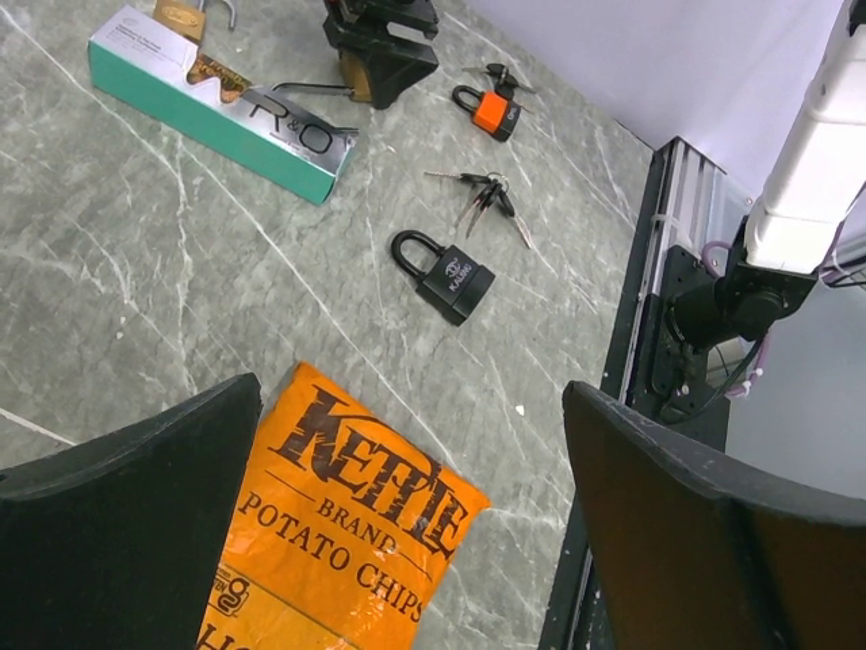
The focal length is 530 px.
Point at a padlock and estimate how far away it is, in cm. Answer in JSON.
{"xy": [455, 285], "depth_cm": 43.4}
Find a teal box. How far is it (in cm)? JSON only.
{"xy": [142, 61], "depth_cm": 36.6}
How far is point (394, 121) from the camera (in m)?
0.503
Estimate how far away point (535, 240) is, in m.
0.528
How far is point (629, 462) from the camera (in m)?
0.098
